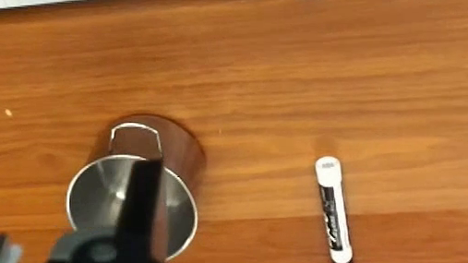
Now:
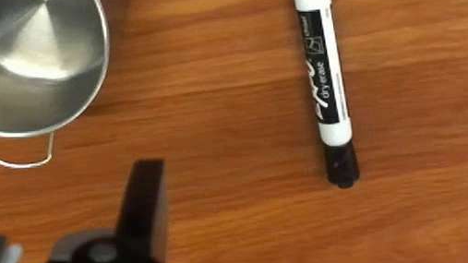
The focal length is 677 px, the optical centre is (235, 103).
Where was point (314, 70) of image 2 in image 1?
[327, 219]
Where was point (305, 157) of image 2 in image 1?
[319, 262]
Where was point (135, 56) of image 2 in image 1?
[208, 196]
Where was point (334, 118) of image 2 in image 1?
[339, 247]
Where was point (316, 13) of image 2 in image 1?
[330, 188]
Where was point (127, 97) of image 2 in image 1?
[201, 219]
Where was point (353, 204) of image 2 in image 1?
out of view
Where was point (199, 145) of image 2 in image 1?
[248, 250]
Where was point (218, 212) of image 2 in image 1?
out of view
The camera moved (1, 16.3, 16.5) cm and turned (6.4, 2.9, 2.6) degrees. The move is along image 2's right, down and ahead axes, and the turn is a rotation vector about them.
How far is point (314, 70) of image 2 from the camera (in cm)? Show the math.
Same point in image 1: (327, 219)
Lens distortion: small
With the camera's turn undone = (327, 219) rotated by (-6.4, -2.9, -2.6) degrees = (301, 294)
Disparity in y = 294 - 70 = 224 px
Pixels from centre = 294 - 103 = 191 px
Depth = (focal length * move down - pixels from centre * move ahead) / disparity = (677 * 16.3 - 191 * 16.5) / 224 = (11035.1 - 3151.5) / 224 = 7883.6 / 224 = 35.2 cm
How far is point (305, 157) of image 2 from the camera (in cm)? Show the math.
Same point in image 1: (319, 262)
Lens distortion: small
With the camera's turn undone = (319, 262) rotated by (-6.4, -2.9, -2.6) degrees = (296, 340)
Disparity in y = 340 - 157 = 183 px
Pixels from centre = 340 - 103 = 237 px
Depth = (focal length * move down - pixels from centre * move ahead) / disparity = (677 * 16.3 - 237 * 16.5) / 183 = (11035.1 - 3910.5) / 183 = 7124.6 / 183 = 38.9 cm
